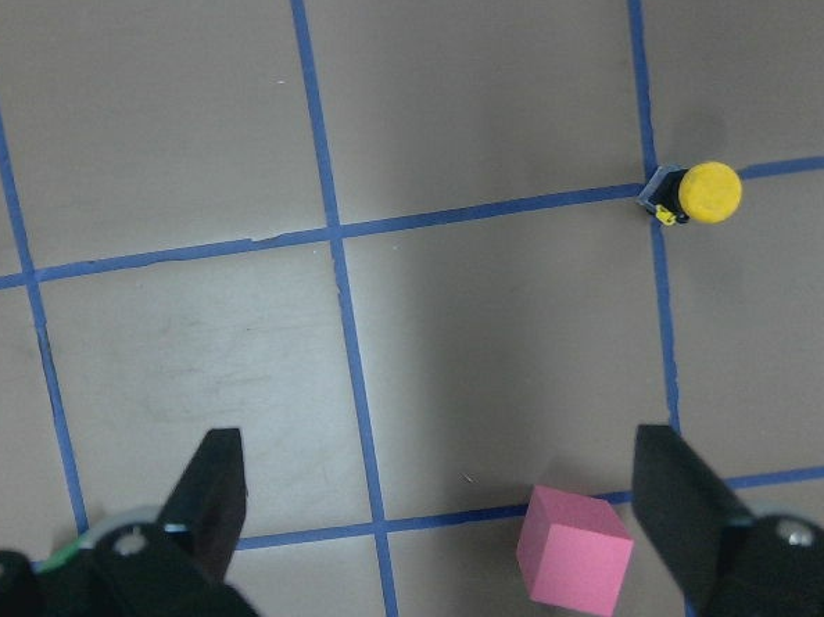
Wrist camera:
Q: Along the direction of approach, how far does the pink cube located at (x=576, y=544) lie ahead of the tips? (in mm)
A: 260
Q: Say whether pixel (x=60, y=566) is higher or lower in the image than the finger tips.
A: lower
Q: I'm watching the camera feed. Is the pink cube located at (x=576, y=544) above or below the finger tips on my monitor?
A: below
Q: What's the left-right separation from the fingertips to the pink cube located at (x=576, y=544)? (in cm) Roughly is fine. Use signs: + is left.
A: -11
